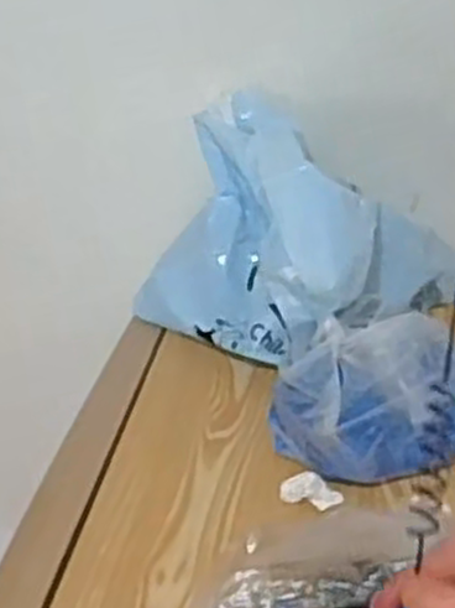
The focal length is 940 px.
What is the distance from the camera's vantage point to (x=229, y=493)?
2.812ft

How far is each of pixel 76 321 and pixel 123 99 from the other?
0.360 metres

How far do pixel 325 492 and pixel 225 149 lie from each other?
437mm

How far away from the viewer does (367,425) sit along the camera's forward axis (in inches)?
32.13

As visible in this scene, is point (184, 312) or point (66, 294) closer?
point (184, 312)

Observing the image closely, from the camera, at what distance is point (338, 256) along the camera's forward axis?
2.856 feet

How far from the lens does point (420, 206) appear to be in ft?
3.880

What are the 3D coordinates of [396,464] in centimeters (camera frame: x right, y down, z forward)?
(14.5, 13.8, 82.5)

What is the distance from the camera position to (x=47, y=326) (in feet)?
4.698

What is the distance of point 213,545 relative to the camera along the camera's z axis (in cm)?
80.2

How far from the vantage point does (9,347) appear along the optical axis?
144.6cm

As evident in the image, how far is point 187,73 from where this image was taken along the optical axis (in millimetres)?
1206

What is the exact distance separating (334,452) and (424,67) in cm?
53.2

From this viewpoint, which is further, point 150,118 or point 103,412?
point 150,118

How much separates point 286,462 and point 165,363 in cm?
23.0

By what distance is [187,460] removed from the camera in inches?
35.62

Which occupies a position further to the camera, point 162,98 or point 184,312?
point 162,98

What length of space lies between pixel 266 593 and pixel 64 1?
0.832 meters

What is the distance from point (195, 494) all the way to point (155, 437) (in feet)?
0.332

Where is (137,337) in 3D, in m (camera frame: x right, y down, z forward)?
(-0.107, 0.039, 1.118)

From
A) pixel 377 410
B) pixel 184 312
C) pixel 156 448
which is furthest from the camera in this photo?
pixel 184 312

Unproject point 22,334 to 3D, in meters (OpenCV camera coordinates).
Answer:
(-0.314, 0.047, 1.440)

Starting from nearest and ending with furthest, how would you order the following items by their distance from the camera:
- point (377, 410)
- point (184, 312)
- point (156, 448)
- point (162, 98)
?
1. point (377, 410)
2. point (156, 448)
3. point (184, 312)
4. point (162, 98)
